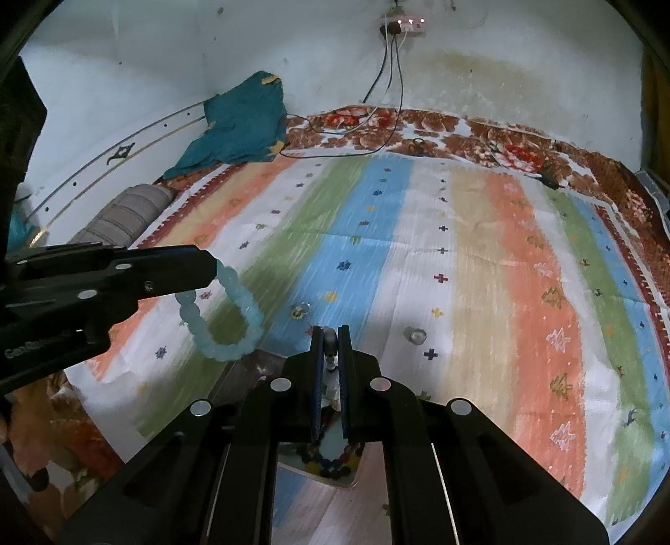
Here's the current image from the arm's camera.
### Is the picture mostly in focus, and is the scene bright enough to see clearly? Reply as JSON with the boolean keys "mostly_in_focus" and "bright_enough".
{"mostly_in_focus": true, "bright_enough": true}

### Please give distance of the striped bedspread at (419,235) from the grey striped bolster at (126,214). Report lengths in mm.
around 754 mm

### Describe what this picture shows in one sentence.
Black gripper arms work over a bed with a colourful striped cover, one of them by a pale blue beaded bracelet, with a clear container of beaded items below and a white wall with a plugged-in socket behind.

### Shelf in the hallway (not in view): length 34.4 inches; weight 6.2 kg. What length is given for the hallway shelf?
The hallway shelf is given as 34.4 inches long.

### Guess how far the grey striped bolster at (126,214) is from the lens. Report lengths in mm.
around 542 mm

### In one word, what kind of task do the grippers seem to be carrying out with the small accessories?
Sorting

